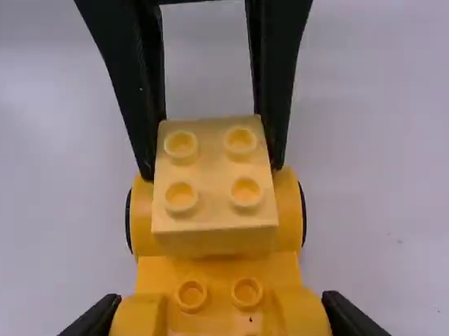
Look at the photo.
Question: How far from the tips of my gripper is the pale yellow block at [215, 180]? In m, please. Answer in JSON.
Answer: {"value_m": 0.040}

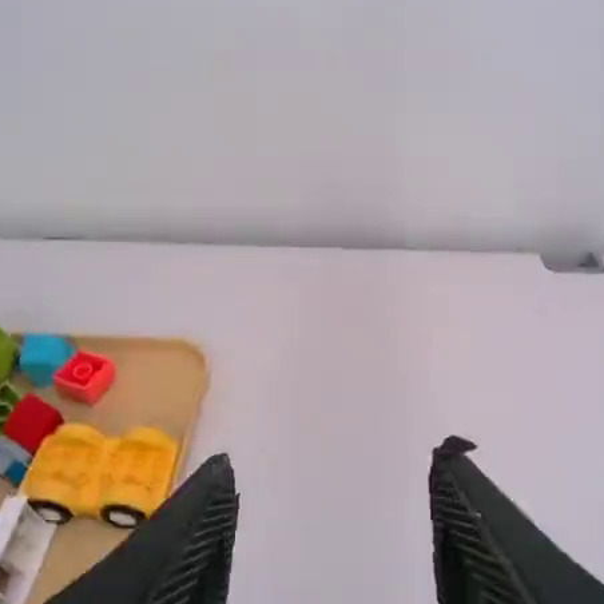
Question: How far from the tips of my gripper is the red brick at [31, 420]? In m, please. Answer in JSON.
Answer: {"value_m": 0.354}

